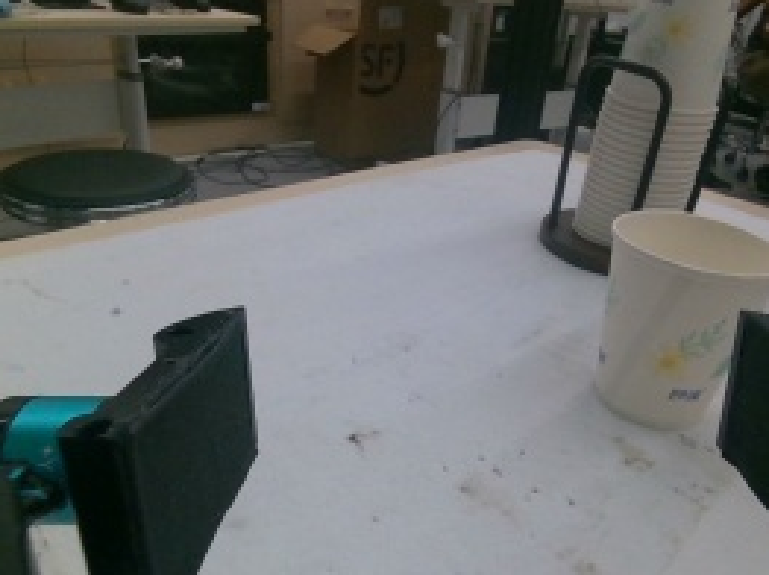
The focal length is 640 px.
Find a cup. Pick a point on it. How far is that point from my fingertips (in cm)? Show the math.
Where the fingertips would meet: at (486, 382), depth ≈ 11.4 cm
Cup: at (697, 271), depth ≈ 24.1 cm
Ahead = object depth − fingertip depth = 24.1 − 11.4 = 12.7 cm
Right of the fingertips ≈ 9.1 cm
Down from the fingertips ≈ -3.4 cm
Distance = √(ahead² + right² + down²) = √(12.7² + 9.1² + (-3.4)²) = 16.0 cm
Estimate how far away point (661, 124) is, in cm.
38.3
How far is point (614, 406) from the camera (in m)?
0.295
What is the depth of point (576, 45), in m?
2.901
